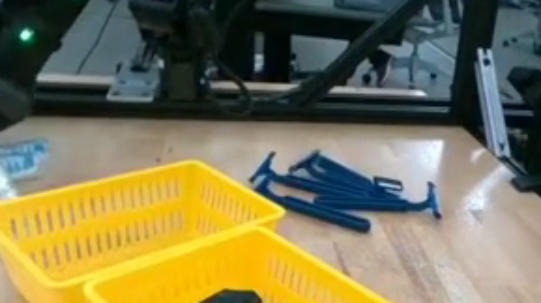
Query: Please tell me the depth of the surface at (498, 105) as seen from the camera.
Result: 721 millimetres
Query: Roughly how far is the surface at (289, 103) from the surface at (332, 40) in the actual scene?
Result: 600 millimetres
Query: i need the depth for the surface at (193, 100)
Result: 756 millimetres
Query: dist the surface at (379, 113) to the surface at (294, 240)?
Result: 326 millimetres
Query: Which lies at a shorter distance from the camera: the surface at (294, 240) or the surface at (379, 113)?
Result: The surface at (294, 240)
Query: How far is it from the surface at (498, 105) over to the surface at (188, 259)?
Result: 502 millimetres
Query: Estimate depth: the surface at (332, 40).
Result: 1329 millimetres
